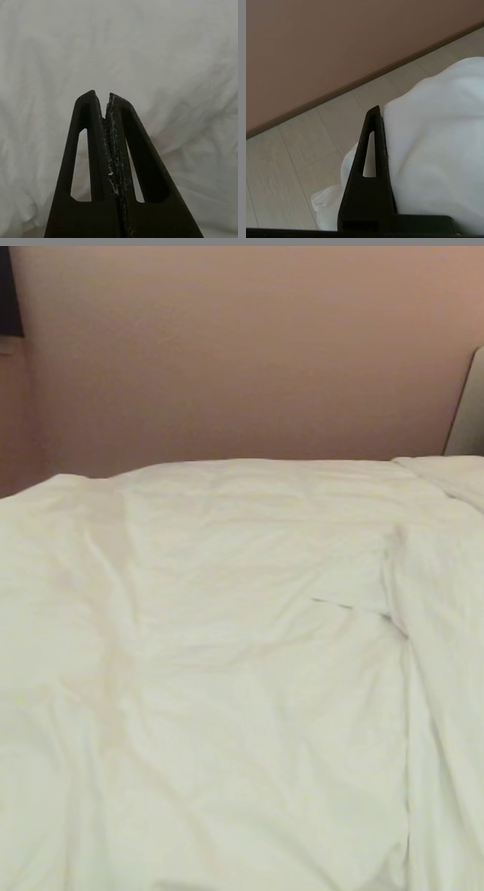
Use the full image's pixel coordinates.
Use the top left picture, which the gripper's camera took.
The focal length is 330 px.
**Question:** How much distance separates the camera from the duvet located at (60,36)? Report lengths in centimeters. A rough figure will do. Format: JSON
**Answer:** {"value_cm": 30}

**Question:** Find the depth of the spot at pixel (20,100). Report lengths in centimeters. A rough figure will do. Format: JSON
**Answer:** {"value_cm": 28}

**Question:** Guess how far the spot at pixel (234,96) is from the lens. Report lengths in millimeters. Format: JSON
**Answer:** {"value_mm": 346}

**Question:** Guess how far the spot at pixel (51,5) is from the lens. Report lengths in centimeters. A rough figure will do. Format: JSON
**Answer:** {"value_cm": 32}

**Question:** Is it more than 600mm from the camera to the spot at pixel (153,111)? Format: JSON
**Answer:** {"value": false}

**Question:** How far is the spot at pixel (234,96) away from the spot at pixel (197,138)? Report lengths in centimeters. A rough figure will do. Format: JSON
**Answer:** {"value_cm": 6}

